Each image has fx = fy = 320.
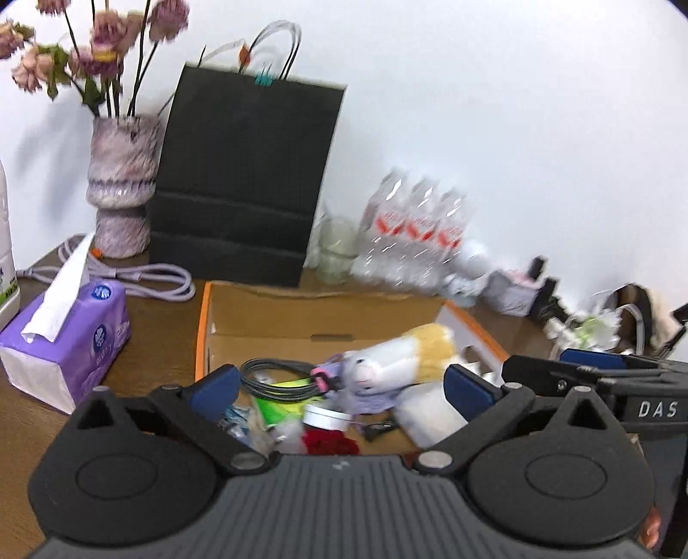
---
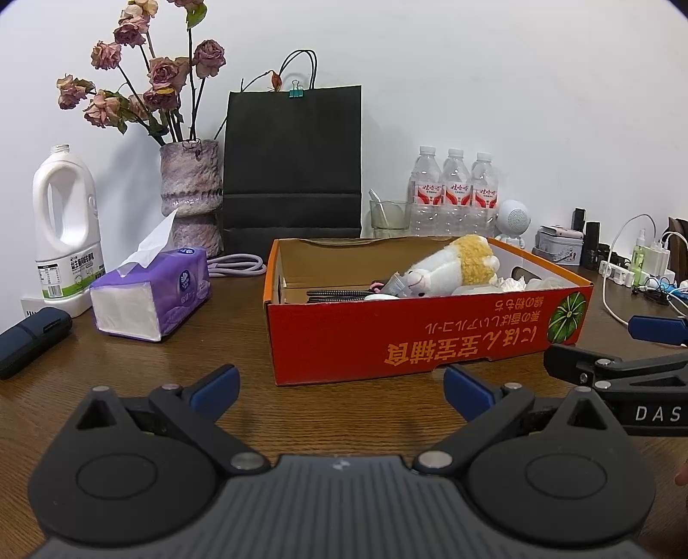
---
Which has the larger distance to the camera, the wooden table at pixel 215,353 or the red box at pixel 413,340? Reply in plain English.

Looking at the wooden table at pixel 215,353 and the red box at pixel 413,340, the one further back is the wooden table.

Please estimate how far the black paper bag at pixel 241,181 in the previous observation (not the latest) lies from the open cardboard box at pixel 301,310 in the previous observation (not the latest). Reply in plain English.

The real-world distance between the black paper bag at pixel 241,181 in the previous observation (not the latest) and the open cardboard box at pixel 301,310 in the previous observation (not the latest) is approximately 8.4in.

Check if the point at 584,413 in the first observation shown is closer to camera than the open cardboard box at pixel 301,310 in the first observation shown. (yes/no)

Yes

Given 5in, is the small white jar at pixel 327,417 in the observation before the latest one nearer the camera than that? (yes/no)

No

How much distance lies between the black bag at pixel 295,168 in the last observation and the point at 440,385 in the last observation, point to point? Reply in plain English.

The Euclidean distance from the black bag at pixel 295,168 in the last observation to the point at 440,385 in the last observation measures 17.6in.

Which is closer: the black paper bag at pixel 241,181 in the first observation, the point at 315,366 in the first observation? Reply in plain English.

Of the black paper bag at pixel 241,181 in the first observation and the point at 315,366 in the first observation, nearest the camera position is the point at 315,366 in the first observation.

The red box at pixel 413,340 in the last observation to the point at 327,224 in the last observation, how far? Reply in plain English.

Going straight from the red box at pixel 413,340 in the last observation to the point at 327,224 in the last observation covers 14.6in.

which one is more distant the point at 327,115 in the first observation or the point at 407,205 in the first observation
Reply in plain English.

Between the point at 327,115 in the first observation and the point at 407,205 in the first observation, the greater distance from the camera belongs to the point at 407,205 in the first observation.

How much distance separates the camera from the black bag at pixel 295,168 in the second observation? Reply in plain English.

The black bag at pixel 295,168 in the second observation sits 21.2in from the camera.

